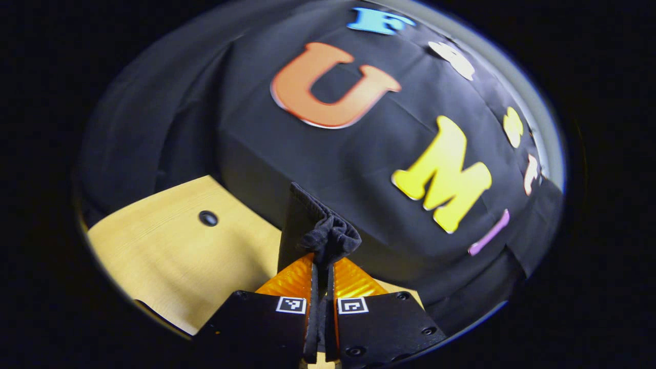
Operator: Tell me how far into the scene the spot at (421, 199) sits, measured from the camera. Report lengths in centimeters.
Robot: 42.5 cm
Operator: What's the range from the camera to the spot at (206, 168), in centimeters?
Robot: 46.4 cm
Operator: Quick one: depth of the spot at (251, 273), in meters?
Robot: 0.286 m
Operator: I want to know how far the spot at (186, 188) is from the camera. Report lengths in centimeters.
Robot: 34.5 cm
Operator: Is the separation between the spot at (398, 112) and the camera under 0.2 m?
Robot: no
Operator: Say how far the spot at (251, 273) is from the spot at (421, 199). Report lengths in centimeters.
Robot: 49.7 cm
